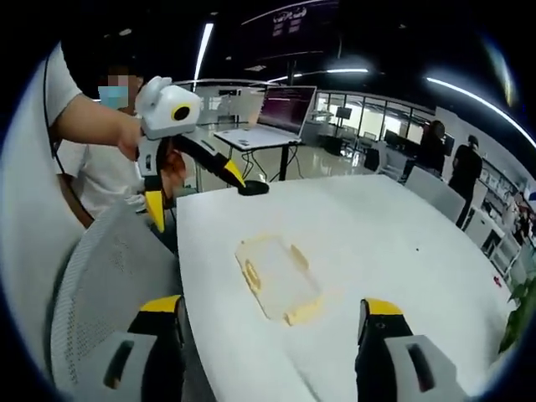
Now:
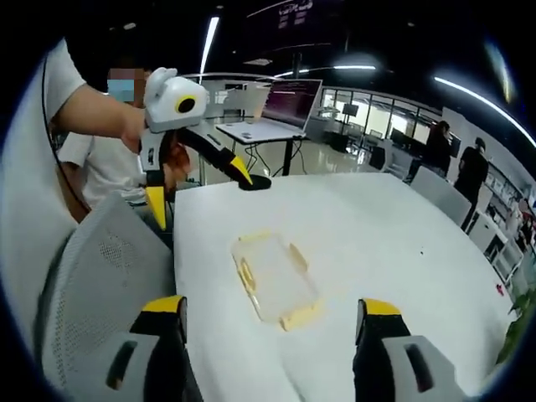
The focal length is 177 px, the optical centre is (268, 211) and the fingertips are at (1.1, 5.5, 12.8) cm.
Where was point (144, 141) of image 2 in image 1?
[141, 148]
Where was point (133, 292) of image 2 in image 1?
[141, 295]
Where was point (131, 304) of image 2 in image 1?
[134, 306]
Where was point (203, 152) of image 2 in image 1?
[199, 158]
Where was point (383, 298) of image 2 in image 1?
[384, 298]
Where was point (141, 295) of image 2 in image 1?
[149, 297]
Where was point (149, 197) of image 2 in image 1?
[149, 203]
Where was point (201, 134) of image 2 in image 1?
[196, 140]
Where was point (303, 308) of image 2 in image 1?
[306, 304]
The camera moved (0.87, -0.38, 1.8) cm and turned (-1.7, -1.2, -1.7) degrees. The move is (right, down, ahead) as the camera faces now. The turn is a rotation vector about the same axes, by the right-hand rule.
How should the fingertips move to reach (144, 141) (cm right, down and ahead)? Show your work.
Match in image 1: (141, 148)
Lens distortion: too large to triangulate
Depth ≈ 16.8 cm
Right of the camera ≈ -15.5 cm
Down from the camera ≈ -8.8 cm
From the fingertips = (right, down, depth) − fingertips = (-15.5, -8.8, 16.8) − (1.1, 5.5, 12.8) = (-16.6, -14.3, 4.0) cm
Is that point where the fingertips would close? no
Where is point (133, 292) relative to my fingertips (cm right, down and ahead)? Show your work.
Match in image 1: (141, 295)
Lens distortion: too large to triangulate
Depth ≈ 17.5 cm
Right of the camera ≈ -19.1 cm
Down from the camera ≈ 11.4 cm
From the fingertips = (right, down, depth) − fingertips = (-19.1, 11.4, 17.5) − (1.1, 5.5, 12.8) = (-20.2, 5.9, 4.7) cm
Is that point where the fingertips would close? no
